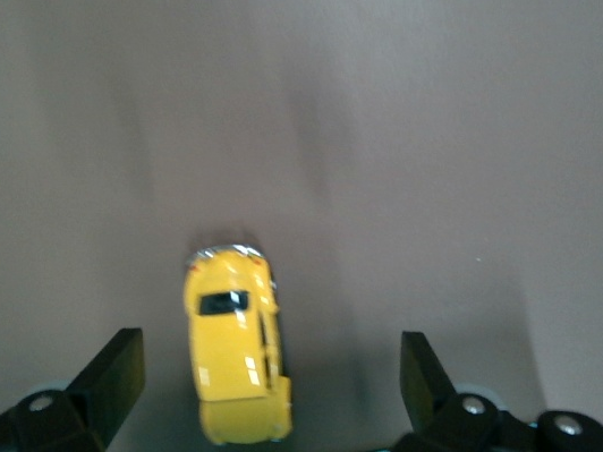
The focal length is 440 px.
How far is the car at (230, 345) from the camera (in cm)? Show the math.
Physical size ≈ 4.6 cm
Opposite edges: (189, 352), (280, 338)
Apparent size = sqrt((280 - 189)^2 + (352 - 338)^2) = 92 px
Distance = focal length * physical size / apparent size = 440 * 4.6 / 92 = 22.0 cm
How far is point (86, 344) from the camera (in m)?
0.25
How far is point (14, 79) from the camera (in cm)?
23.8
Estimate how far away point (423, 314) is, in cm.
24.3
